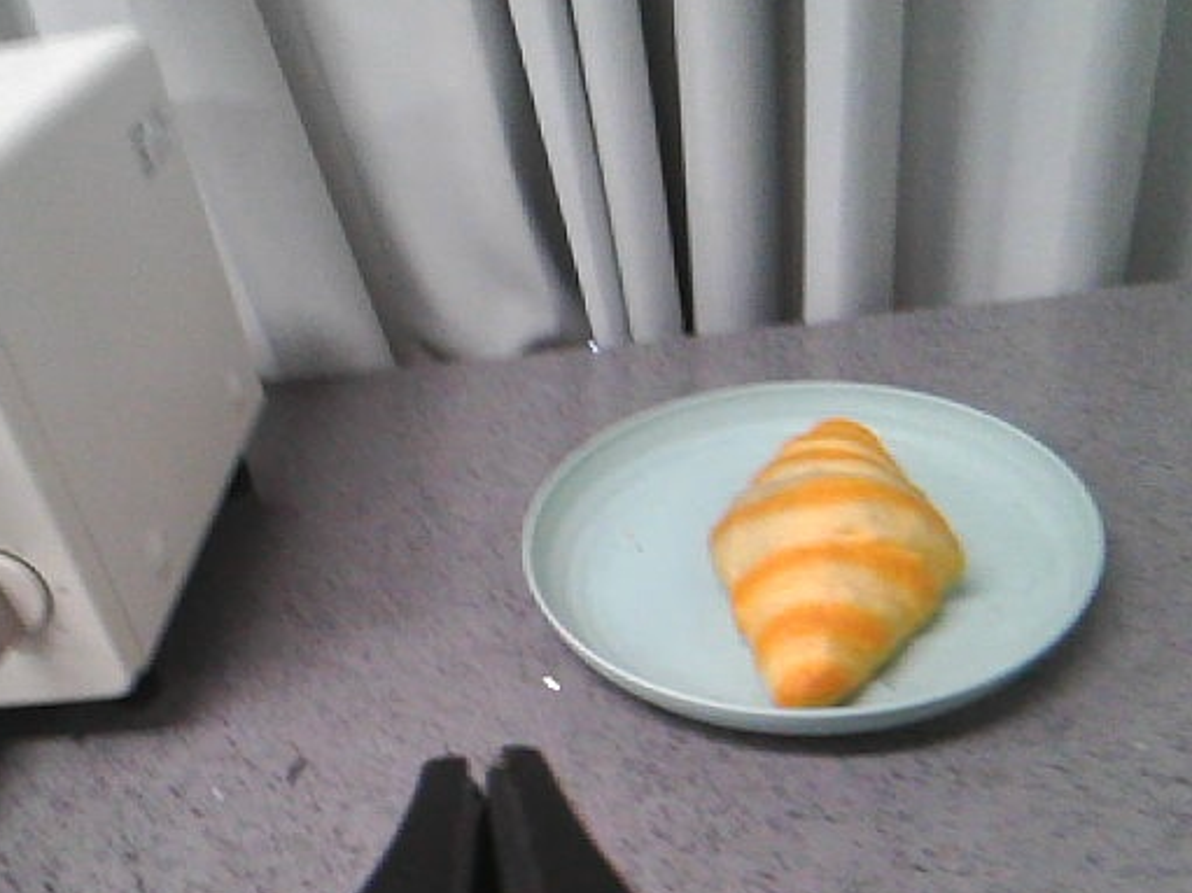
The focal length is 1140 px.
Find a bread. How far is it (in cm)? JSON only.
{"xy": [836, 558], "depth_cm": 37.7}
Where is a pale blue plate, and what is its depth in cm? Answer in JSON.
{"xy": [621, 581], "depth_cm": 45.0}
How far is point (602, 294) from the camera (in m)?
0.61
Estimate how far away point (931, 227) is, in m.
0.60
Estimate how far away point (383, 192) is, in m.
0.62
